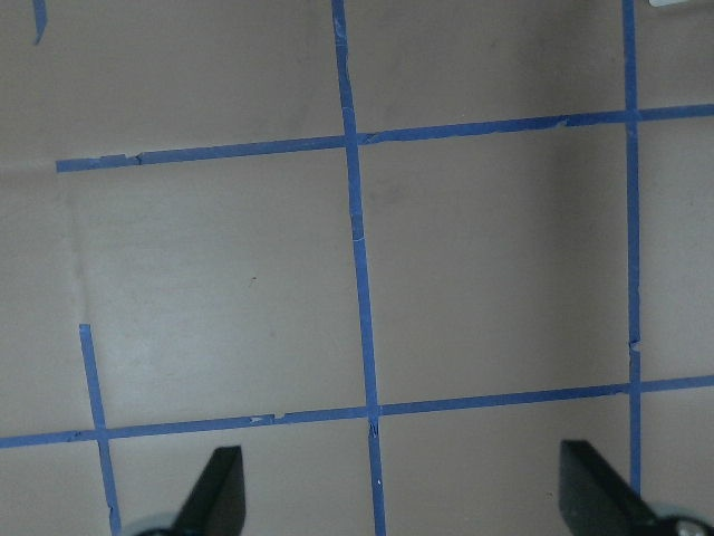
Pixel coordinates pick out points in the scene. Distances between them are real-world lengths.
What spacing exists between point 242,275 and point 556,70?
12.39 inches

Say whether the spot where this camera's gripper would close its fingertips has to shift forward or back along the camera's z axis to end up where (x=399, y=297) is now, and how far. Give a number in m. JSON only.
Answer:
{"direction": "forward", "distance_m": 0.296}

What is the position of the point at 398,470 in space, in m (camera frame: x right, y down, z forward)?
(0.037, 0.187, 0.483)

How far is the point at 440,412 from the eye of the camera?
18.70 inches

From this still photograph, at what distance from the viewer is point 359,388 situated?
46.9cm

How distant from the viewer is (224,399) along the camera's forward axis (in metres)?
0.47

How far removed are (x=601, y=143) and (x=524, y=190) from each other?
0.246 ft

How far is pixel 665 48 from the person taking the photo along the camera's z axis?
42.7cm

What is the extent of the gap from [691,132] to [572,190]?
0.11 m

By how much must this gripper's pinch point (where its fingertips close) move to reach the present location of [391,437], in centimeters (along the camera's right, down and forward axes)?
(1.8, 9.7, 31.7)

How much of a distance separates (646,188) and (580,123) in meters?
0.08

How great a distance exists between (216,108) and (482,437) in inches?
14.69

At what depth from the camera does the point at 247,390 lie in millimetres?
466

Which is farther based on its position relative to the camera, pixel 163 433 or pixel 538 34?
pixel 163 433

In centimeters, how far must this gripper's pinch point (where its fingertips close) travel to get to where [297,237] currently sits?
30.5

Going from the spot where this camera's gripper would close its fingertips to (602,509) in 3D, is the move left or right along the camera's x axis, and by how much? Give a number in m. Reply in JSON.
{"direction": "right", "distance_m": 0.044}

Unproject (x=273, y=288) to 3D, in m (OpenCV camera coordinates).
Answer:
(-0.074, 0.017, 0.453)

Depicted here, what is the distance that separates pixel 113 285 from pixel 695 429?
0.55m

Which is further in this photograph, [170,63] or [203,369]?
[203,369]

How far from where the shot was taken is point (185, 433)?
0.47 metres

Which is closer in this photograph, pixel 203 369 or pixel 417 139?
pixel 417 139

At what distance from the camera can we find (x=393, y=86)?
1.404ft

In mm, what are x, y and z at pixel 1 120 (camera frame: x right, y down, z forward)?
(-296, -124, 427)

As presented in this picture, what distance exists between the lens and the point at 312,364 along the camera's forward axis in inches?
18.28

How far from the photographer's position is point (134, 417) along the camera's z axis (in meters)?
0.47
